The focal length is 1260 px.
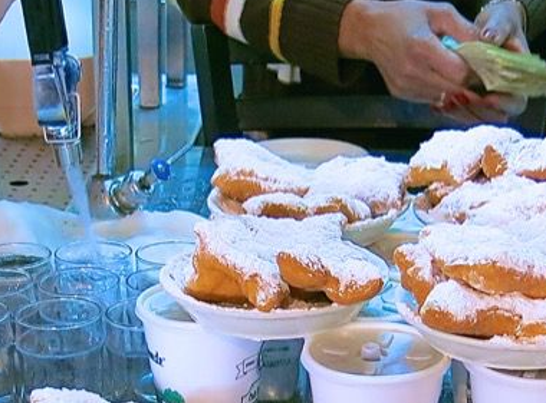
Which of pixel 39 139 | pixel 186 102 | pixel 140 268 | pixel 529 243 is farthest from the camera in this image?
pixel 186 102

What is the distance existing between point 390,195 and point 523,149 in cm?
13

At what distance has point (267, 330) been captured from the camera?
0.86 m

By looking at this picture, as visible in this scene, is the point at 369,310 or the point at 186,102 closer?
the point at 369,310

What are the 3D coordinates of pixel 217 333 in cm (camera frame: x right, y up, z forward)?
(-4, -9, 88)

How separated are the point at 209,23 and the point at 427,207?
2.89ft

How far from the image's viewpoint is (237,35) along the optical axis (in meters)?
1.85

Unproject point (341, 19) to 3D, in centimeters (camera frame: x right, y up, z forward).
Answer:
(10, 26, 176)

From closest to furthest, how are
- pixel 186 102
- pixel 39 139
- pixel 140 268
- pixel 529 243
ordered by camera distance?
pixel 529 243 < pixel 140 268 < pixel 39 139 < pixel 186 102

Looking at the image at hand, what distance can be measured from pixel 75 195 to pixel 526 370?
577mm

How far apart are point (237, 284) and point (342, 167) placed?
27 centimetres

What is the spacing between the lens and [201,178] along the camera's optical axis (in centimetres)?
153

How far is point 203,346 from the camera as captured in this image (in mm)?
897

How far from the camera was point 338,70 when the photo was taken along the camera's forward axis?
1817mm

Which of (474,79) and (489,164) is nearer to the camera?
(489,164)

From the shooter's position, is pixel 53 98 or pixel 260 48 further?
pixel 260 48

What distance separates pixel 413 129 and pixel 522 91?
25 centimetres

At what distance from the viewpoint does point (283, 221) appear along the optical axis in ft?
3.18

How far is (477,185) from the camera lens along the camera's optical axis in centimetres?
104

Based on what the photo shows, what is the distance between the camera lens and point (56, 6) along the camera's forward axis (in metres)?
1.12

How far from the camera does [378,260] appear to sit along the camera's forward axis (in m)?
0.90

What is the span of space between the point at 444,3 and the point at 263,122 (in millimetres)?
344

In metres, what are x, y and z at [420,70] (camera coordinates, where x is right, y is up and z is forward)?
(0.20, 0.18, 1.72)
